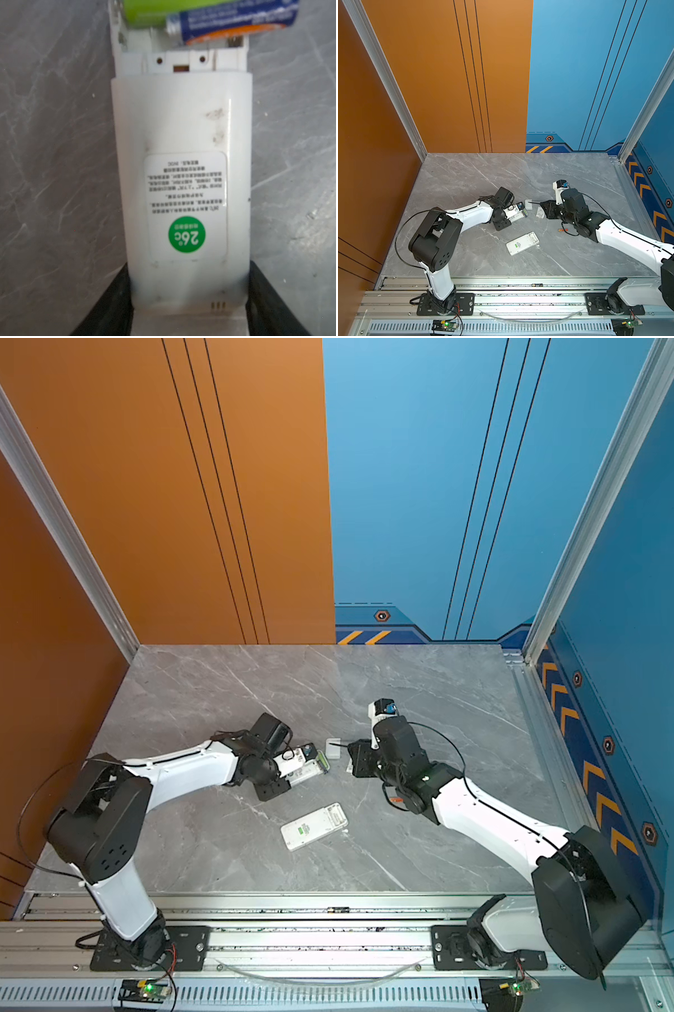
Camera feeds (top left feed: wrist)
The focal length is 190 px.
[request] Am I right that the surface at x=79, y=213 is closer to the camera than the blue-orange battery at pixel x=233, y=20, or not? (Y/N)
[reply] N
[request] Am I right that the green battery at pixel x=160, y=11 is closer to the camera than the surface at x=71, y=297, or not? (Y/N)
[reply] Y
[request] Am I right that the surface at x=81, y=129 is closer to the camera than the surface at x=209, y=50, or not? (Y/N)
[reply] N
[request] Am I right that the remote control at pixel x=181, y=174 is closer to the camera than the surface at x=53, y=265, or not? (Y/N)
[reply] Y
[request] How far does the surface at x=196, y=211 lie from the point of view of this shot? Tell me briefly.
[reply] 7.4 cm or so.
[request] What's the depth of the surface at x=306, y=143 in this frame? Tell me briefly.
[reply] Maybe 7.4 cm.
